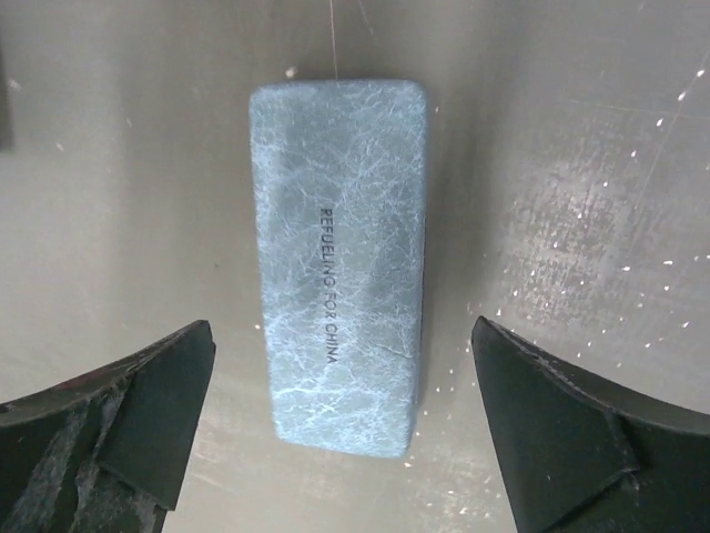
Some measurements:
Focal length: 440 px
(1) Please work out how wide the blue case seen at <338, 147> is. (in cm)
Solution: 6.6 cm
(2) longest dimension the blue case seen at <338, 147>
(in cm)
Solution: 15.6 cm
(3) Estimate depth: the blue case seen at <338, 147>. (in cm)
Solution: 15.7 cm
